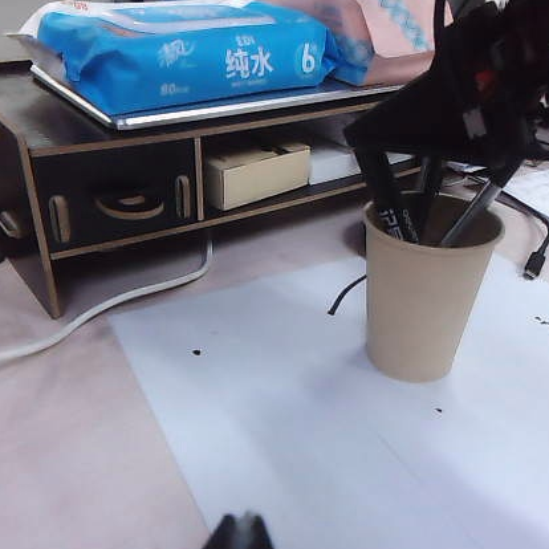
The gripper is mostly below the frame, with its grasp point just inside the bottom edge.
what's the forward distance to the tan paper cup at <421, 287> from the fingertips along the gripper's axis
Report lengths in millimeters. 210 millimeters.
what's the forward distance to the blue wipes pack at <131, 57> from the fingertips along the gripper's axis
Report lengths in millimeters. 309 millimeters.
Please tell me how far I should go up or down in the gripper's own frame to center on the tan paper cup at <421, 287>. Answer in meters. Down 0.068 meters.
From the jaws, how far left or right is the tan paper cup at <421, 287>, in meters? Right 0.068 meters.
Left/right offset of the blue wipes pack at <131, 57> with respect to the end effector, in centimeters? Left 9.4 centimeters.
